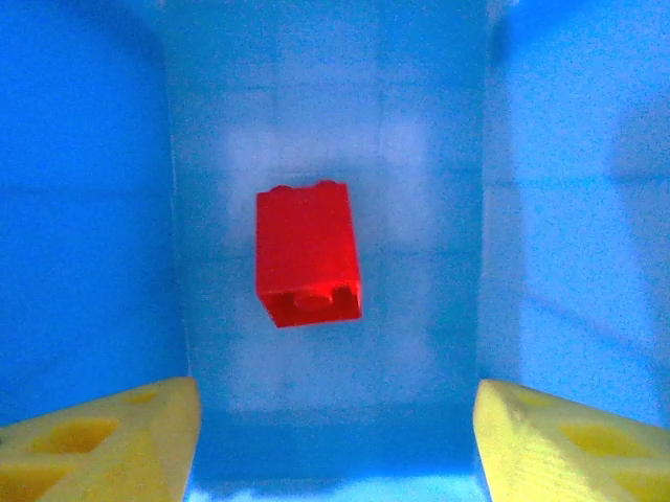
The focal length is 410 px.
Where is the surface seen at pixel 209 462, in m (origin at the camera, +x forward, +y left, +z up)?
(0.181, 0.055, -0.094)

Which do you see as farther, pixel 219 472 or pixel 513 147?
pixel 219 472

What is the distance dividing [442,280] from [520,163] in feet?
0.184

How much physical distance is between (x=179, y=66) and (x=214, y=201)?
0.052 metres

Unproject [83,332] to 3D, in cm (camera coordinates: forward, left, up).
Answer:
(10.5, 6.4, -2.1)

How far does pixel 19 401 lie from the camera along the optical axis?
83mm

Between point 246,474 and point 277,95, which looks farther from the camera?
point 246,474

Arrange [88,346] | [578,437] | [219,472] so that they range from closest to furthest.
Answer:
1. [578,437]
2. [88,346]
3. [219,472]

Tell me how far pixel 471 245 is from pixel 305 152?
0.077 metres

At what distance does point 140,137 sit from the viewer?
0.451 ft

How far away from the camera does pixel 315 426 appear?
180 millimetres

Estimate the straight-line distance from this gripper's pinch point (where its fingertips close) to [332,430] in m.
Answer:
0.097

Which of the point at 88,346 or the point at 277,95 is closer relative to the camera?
the point at 88,346

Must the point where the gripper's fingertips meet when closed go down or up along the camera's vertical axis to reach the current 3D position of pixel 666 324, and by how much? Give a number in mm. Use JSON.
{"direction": "up", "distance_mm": 18}

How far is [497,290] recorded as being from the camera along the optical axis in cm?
15.7

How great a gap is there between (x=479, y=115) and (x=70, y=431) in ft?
0.524

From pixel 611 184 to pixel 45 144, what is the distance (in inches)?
5.27

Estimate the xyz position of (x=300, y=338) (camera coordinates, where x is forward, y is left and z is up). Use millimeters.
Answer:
(173, 13, -37)

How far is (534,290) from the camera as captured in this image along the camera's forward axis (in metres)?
0.134

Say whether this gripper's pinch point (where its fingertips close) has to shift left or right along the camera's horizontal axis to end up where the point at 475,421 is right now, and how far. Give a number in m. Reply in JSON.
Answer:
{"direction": "right", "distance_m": 0.032}

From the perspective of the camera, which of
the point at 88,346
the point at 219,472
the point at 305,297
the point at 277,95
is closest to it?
the point at 88,346

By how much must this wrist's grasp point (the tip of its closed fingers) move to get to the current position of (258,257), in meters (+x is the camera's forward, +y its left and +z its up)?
(0.040, 0.026, 0.031)

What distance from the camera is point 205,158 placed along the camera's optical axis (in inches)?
6.35

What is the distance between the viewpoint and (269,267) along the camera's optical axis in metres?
0.132

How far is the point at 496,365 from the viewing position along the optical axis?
16.0 centimetres

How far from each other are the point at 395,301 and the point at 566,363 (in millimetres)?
69

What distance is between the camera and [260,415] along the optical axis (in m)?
0.179
